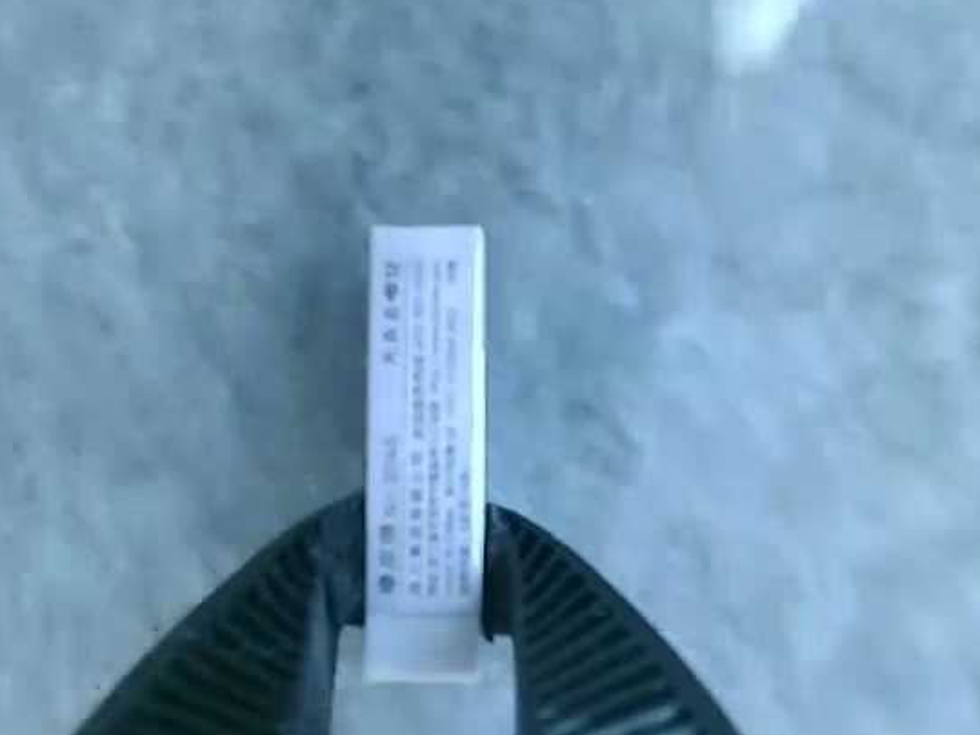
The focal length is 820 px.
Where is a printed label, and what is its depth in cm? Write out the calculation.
Pixel: (426, 426)
Opposite edges: (423, 681), (428, 227)
Size in pixels = √((428 − 423)² + (681 − 227)²) = 454 px
Real size ≈ 6.3 cm
Depth = focal length × real size / size in pixels = 820 × 6.3 / 454 = 11.4 cm
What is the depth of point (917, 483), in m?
0.13
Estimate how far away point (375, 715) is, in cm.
13.6
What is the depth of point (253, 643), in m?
0.10
